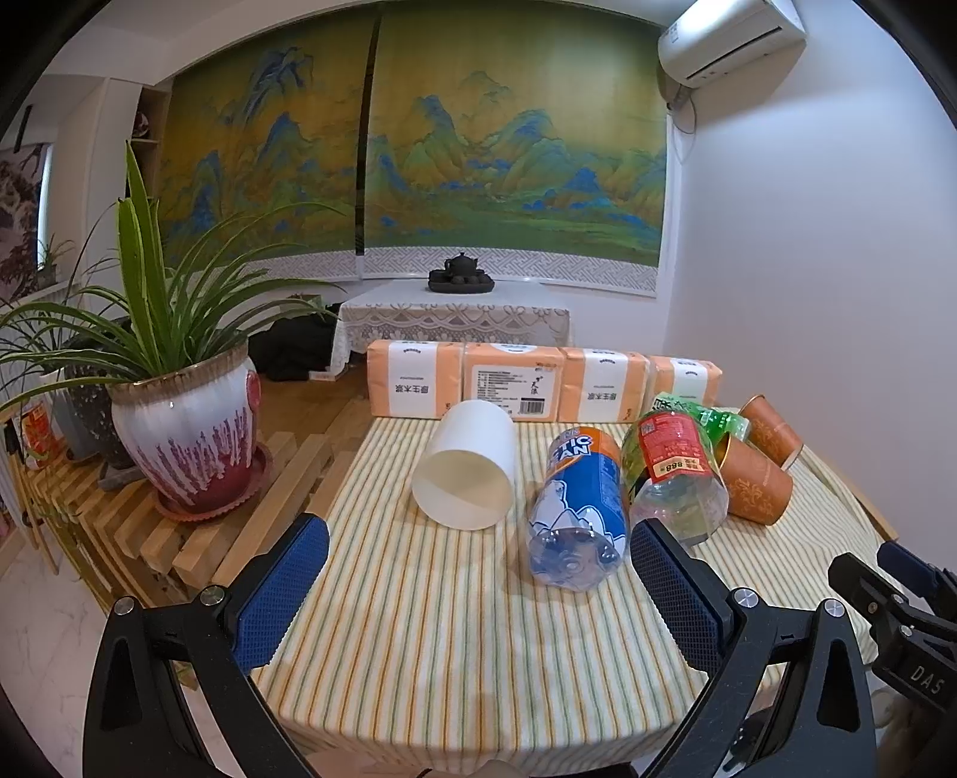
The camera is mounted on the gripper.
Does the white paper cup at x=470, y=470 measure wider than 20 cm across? No
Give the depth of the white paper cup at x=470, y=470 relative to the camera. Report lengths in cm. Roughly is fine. About 25 cm
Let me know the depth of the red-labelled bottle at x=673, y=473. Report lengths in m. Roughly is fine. About 0.23 m
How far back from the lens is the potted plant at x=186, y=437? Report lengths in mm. About 223 mm
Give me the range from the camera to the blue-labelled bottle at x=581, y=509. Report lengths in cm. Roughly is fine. About 21 cm
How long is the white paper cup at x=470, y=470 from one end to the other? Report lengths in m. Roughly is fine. About 0.11 m
